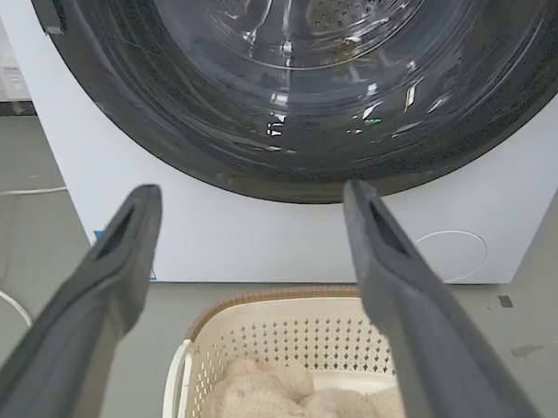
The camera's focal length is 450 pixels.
<question>The spot at pixel (x=538, y=357) farther than the spot at pixel (x=123, y=101) by? Use a full sentence.</question>
<answer>Relative to the spot at pixel (x=123, y=101), the spot at pixel (x=538, y=357) is further back by 0.188 meters.</answer>
<question>The spot at pixel (x=552, y=304) farther than the spot at pixel (x=215, y=347) by? Use a full sentence.</question>
<answer>Relative to the spot at pixel (x=215, y=347), the spot at pixel (x=552, y=304) is further back by 0.152 meters.</answer>
<question>The spot at pixel (x=8, y=233) farther than the spot at pixel (x=267, y=9) by? Use a full sentence.</question>
<answer>Relative to the spot at pixel (x=267, y=9), the spot at pixel (x=8, y=233) is further back by 0.376 meters.</answer>
<question>Estimate the distance that separates the spot at pixel (x=538, y=357) and the spot at pixel (x=552, y=304). Use a full sentence.</question>
<answer>In the real scene, the spot at pixel (x=538, y=357) and the spot at pixel (x=552, y=304) are separated by 0.099 meters, point to point.</answer>
<question>i need the depth for the spot at pixel (x=279, y=48)
Use a full sentence.</question>
<answer>Along the camera's viewing axis, the spot at pixel (x=279, y=48) is 0.464 meters out.</answer>
<question>how far the spot at pixel (x=8, y=233) from the spot at pixel (x=267, y=9)
Use a full sentence.</question>
<answer>The vector from the spot at pixel (x=8, y=233) to the spot at pixel (x=267, y=9) has a length of 0.665 meters.</answer>
